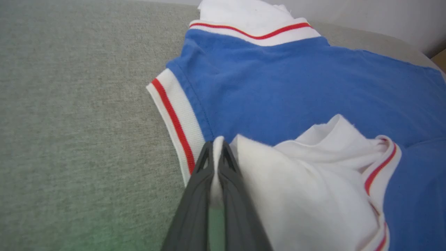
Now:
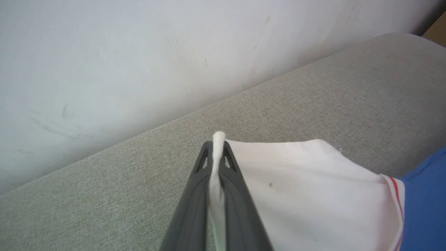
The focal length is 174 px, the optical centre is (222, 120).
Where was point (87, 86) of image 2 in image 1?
out of view
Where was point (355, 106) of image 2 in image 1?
[338, 30]
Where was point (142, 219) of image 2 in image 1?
[123, 25]
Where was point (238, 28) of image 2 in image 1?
out of view
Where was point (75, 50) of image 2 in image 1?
out of view
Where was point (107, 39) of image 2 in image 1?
out of view
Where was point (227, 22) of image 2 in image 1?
out of view
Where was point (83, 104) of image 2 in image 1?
out of view
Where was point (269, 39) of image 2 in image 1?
out of view
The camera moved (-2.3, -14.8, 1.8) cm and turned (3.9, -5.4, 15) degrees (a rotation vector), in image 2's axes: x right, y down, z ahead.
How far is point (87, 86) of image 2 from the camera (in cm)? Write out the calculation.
In image 1: out of view, so can't triangulate
Depth by eye ~ 25.0 cm
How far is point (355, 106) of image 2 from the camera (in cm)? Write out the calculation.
In image 1: (338, 30)
Lens distortion: small
Without the rotation = (338, 30) rotated by (-3.9, 5.4, -15) degrees = (331, 10)
Parallax in y = 10 - 106 = -96 px
Pixels from centre = 10 - 120 = -110 px
Depth = (focal length * move down - pixels from centre * move ahead) / parallax = (174 * (-14.8) - (-110) * 1.8) / (-96) = (-2575.2 - (-198)) / (-96) = -2377.2 / (-96) = 24.8 cm
